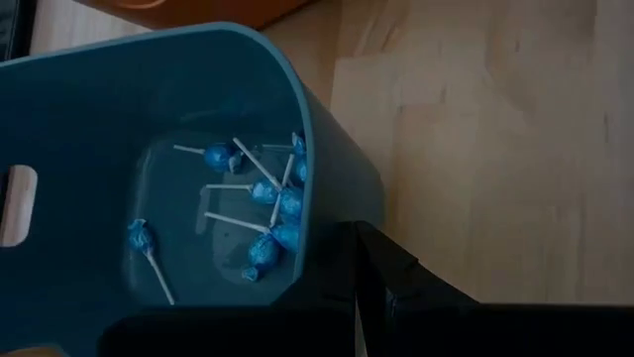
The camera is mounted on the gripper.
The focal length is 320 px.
What depth does the camera see the spot at pixel column 544, row 178 at? (Unit: meters) A rough figure will do.
Roughly 0.16 m.
How far away from the viewer does the spot at pixel column 335, row 220 sit? (Unit: meters) A rough figure will do.
Roughly 0.11 m.
What distance is the spot at pixel column 504, row 106 from the camera at? (Unit: meters) A rough figure will do.
Roughly 0.17 m.
I need the depth offset of the spot at pixel column 249, row 284 relative to the spot at pixel column 457, row 16, please. (Unit: meters) A rough figure will do.
Roughly 0.05 m.
what depth is the spot at pixel column 162, row 147 at
(Unit: meters) A rough figure will do.
Roughly 0.29 m.
What's the distance from my viewpoint to the spot at pixel column 40, row 248? (Unit: meters) A rough figure will do.
Roughly 0.25 m.
what is distance between the spot at pixel column 544, row 178 and the spot at pixel column 162, row 147
(Unit: meters) A rough figure will do.
Roughly 0.29 m.
